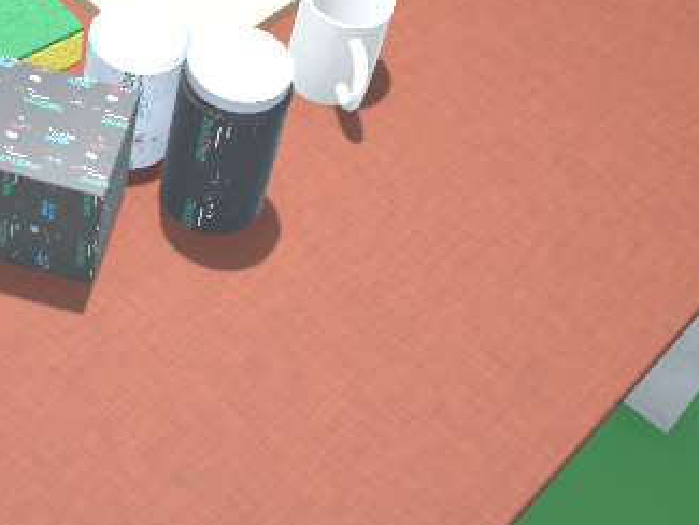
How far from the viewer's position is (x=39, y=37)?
117.2 cm

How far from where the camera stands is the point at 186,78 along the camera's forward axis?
105.2cm

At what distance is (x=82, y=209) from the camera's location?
102.8 centimetres

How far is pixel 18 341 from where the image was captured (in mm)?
1050

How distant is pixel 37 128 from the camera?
1039 mm

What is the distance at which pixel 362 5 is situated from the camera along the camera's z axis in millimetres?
1249

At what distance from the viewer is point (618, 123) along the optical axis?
130.6cm
